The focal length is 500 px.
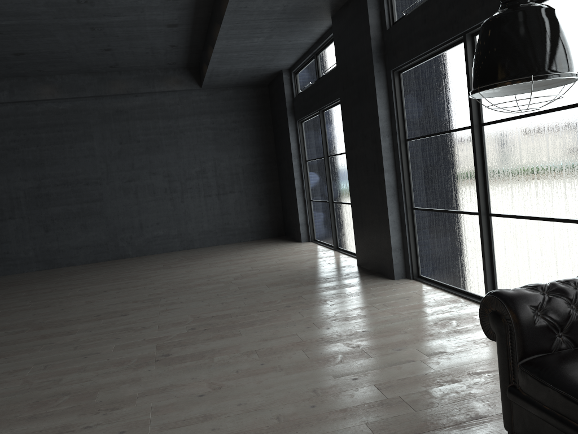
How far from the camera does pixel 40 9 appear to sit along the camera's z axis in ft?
24.1

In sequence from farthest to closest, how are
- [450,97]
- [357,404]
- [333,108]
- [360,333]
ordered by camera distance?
[333,108] → [450,97] → [360,333] → [357,404]

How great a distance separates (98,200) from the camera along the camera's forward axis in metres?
11.7

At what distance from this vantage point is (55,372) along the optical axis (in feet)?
14.8

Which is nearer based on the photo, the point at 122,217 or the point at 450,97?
the point at 450,97

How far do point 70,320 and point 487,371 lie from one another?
509 cm

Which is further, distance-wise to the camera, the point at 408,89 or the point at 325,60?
the point at 325,60

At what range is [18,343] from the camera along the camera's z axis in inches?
220

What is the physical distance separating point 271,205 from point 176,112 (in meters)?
3.23

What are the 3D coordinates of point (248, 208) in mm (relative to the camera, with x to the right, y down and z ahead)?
(-1023, -92, 12513)

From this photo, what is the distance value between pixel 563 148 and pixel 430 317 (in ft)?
6.36

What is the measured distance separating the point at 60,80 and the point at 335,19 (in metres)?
6.95

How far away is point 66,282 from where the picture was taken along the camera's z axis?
30.7ft

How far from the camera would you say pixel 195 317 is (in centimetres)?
582

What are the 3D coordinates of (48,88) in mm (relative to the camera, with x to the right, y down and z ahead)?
(-5365, -2755, 11180)

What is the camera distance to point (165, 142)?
472 inches

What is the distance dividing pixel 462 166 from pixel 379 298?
1.73 meters

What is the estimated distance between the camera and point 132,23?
8386 mm

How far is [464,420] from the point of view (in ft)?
9.48

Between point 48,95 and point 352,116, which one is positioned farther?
point 48,95

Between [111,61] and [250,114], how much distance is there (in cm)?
342

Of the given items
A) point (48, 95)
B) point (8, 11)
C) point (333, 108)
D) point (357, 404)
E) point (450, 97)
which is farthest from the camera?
point (48, 95)

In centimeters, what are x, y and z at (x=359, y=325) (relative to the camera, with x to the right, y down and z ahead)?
(68, 110, 485)
